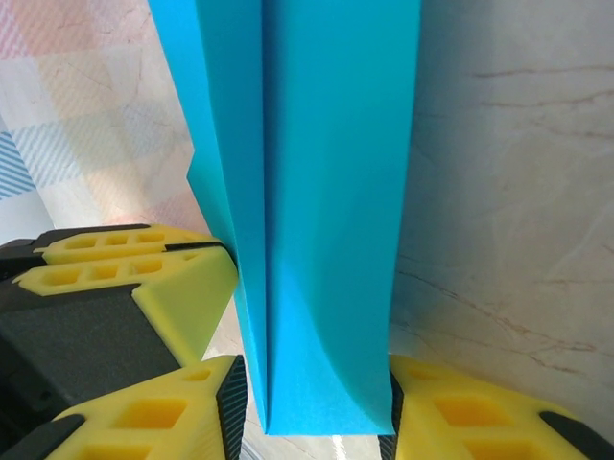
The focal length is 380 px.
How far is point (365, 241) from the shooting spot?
7.8 centimetres

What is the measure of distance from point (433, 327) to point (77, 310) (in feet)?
0.30

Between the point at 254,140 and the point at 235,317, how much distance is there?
104 mm

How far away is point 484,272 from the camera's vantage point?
7.0 cm

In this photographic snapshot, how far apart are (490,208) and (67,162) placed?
0.32 meters

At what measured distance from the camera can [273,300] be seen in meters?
0.11

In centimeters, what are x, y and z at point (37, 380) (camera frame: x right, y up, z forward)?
(-7.6, -4.3, 10.7)

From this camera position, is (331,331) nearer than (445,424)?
No

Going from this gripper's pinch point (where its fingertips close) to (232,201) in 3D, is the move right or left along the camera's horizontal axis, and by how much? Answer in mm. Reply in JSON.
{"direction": "left", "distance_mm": 19}

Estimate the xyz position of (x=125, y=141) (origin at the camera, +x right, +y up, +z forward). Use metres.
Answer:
(-0.085, 0.043, 0.179)

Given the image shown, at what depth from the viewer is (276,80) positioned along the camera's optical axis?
7.7 centimetres

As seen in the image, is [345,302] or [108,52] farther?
[108,52]

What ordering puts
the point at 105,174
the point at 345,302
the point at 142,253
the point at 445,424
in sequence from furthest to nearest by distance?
the point at 105,174
the point at 142,253
the point at 345,302
the point at 445,424

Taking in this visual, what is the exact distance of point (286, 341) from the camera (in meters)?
0.11

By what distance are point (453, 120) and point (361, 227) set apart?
26mm

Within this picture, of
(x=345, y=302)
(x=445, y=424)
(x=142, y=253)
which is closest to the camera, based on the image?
(x=445, y=424)

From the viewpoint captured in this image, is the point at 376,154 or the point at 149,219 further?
the point at 149,219

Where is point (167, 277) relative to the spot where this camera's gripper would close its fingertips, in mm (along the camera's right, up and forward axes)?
(-42, 21, 19)

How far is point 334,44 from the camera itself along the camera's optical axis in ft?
0.21

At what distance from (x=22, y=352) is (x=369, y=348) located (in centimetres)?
9.2

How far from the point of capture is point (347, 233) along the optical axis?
0.262 ft

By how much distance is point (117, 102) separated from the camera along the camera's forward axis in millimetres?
167

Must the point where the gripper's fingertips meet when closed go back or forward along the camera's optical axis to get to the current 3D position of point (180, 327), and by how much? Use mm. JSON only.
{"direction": "forward", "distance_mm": 21}

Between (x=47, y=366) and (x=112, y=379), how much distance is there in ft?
0.06

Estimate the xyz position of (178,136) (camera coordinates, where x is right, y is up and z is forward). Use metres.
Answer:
(-0.045, 0.035, 0.137)

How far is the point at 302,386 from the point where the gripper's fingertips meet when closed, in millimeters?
27

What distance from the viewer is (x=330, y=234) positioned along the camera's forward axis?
84mm
